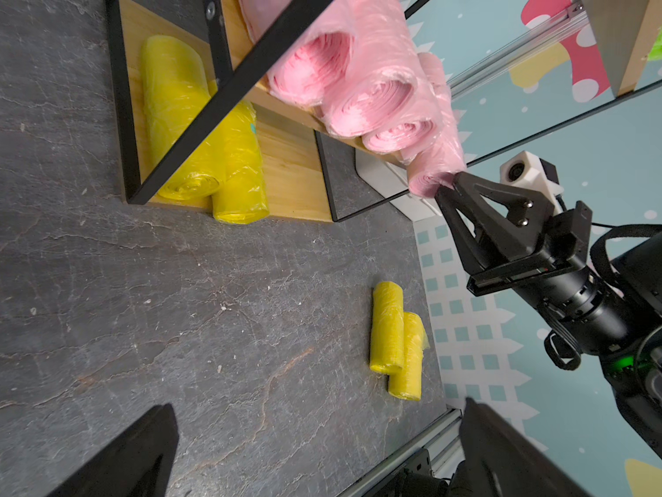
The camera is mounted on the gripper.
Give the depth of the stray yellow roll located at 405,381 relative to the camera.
~17.9 in
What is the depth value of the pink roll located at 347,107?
~7.2 in
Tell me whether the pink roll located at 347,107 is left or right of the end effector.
right
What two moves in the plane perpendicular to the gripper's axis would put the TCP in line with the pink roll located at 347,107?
0.8 in right and 3.3 in up
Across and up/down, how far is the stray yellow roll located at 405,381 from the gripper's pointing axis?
5.6 in right and 10.9 in down
